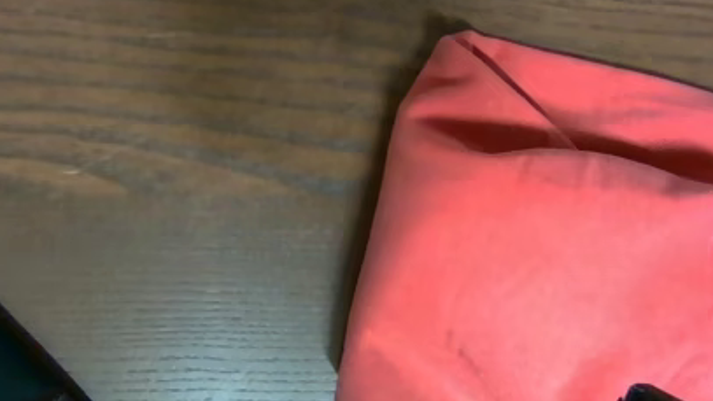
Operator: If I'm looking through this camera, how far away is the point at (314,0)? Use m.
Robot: about 0.258 m
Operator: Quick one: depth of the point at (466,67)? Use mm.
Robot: about 239 mm
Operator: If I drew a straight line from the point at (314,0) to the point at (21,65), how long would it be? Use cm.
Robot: about 13.0 cm
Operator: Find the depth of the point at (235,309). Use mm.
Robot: about 254 mm
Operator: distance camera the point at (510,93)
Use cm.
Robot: about 24.2 cm
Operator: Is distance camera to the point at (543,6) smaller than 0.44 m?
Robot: yes
